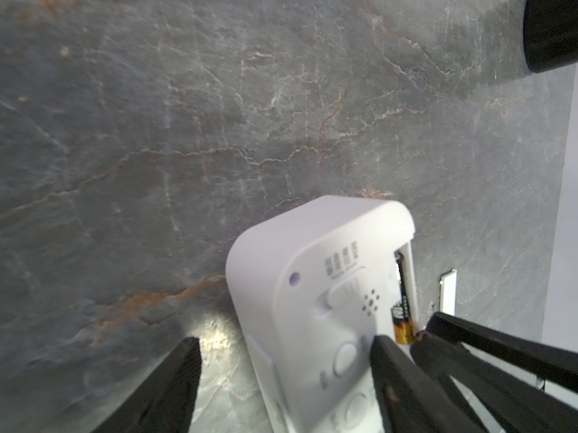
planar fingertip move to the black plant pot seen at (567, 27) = 31 centimeters to the right, 14 centimeters up
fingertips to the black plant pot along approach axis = 25 centimeters
